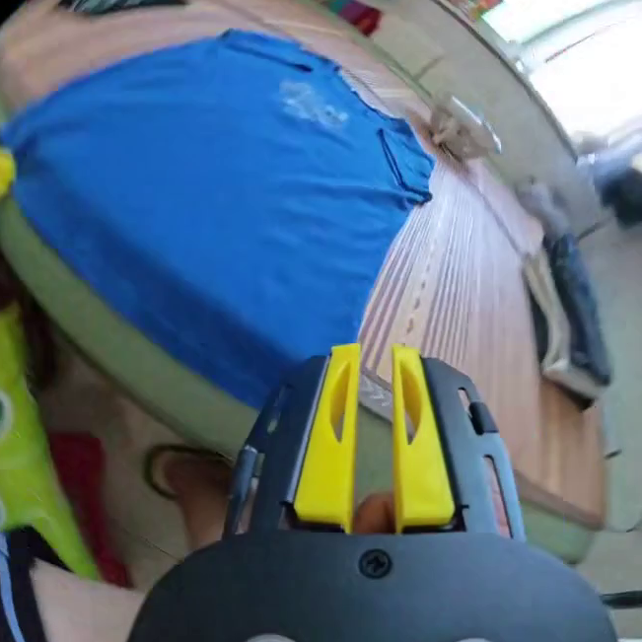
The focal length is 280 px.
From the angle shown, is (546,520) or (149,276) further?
(546,520)

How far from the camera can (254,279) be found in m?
0.31

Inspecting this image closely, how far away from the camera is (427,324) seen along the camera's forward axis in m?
0.41

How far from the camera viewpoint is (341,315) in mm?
334

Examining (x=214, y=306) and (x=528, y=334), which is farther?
(x=528, y=334)

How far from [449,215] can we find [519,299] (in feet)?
1.06

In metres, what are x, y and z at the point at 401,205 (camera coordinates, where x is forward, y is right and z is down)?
(0.513, 0.152, -0.232)

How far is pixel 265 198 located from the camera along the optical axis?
0.36 meters

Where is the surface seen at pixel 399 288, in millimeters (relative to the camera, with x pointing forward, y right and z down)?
(415, 120, -52)

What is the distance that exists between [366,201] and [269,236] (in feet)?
0.70

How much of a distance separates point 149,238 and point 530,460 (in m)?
0.72

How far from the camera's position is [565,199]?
1.60 metres

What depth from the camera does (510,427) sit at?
414 millimetres

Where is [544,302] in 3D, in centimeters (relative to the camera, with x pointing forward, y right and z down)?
(65.6, 66.2, -7.5)

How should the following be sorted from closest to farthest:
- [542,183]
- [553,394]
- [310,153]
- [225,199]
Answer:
[225,199] → [310,153] → [553,394] → [542,183]

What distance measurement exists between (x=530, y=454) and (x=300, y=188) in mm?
654

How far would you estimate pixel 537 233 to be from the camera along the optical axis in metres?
1.36

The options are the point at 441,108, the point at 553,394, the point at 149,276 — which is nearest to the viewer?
the point at 149,276

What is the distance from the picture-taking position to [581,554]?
1.391ft

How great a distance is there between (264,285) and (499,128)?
2.33m

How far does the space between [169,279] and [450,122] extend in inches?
48.22

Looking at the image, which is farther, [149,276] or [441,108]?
[441,108]

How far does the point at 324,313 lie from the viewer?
0.33 metres
